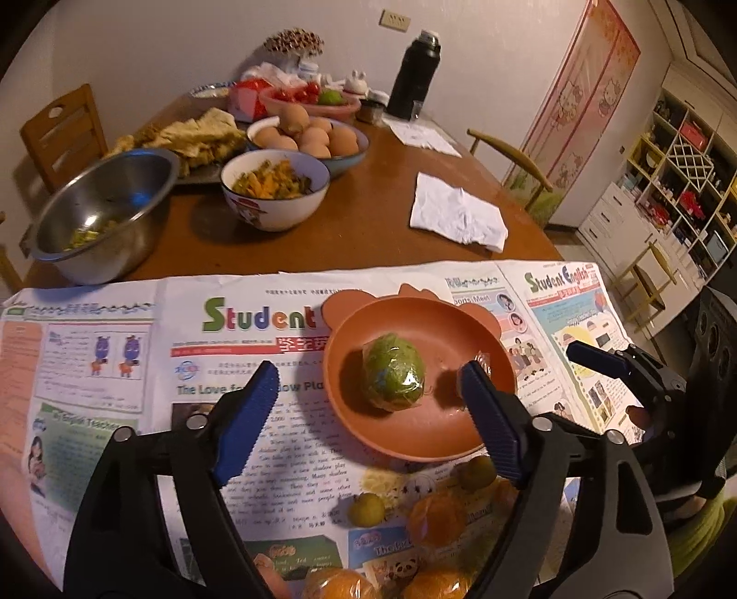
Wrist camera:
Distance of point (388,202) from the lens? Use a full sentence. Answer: Point (388,202) appears at a camera distance of 37.6 cm.
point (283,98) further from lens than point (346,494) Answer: yes
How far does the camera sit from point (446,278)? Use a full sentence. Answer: Point (446,278) is at a depth of 29.8 cm.
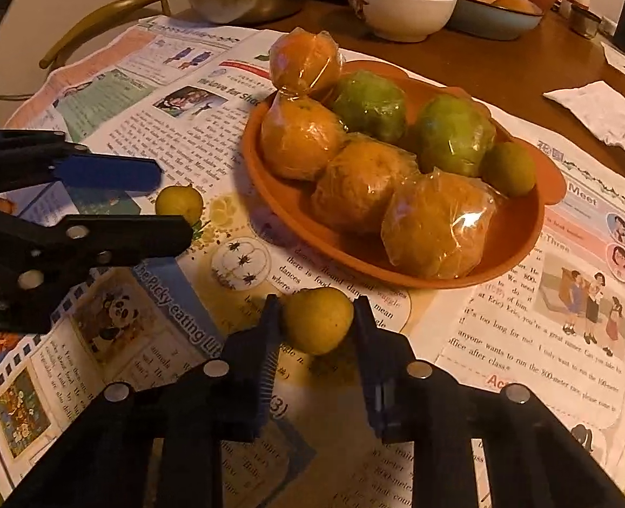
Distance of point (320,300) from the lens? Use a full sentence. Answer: Point (320,300) appears at a camera distance of 11.1 cm.
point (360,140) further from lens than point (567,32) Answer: no
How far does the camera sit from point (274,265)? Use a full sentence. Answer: Point (274,265) is at a depth of 14.5 cm.
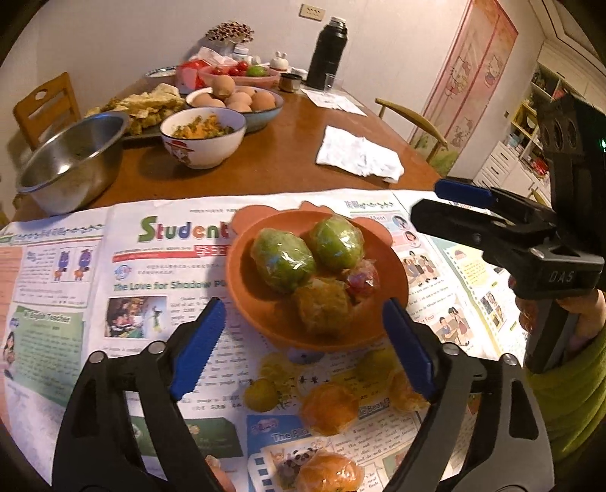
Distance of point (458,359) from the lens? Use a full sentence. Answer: Point (458,359) appears at a camera distance of 6.1 cm.
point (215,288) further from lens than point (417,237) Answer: no
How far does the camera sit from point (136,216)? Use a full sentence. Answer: Point (136,216) is at a depth of 19.5 cm.
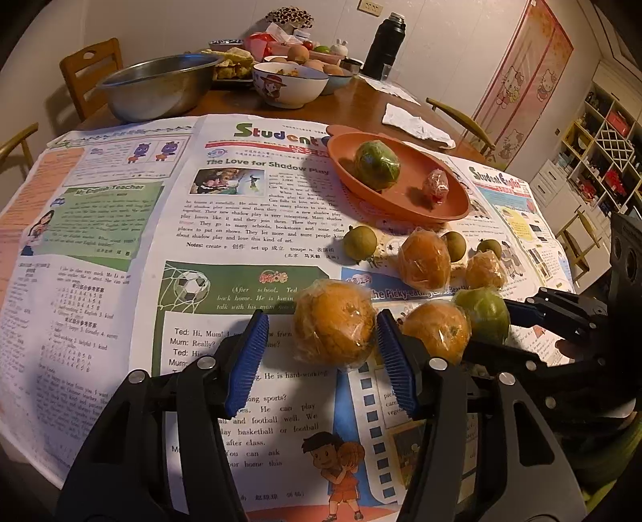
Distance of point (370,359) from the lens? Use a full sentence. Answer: Point (370,359) appears at a camera distance of 12.7 cm.
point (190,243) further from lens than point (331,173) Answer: no
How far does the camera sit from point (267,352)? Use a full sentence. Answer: Point (267,352) is at a depth of 11.8 cm.
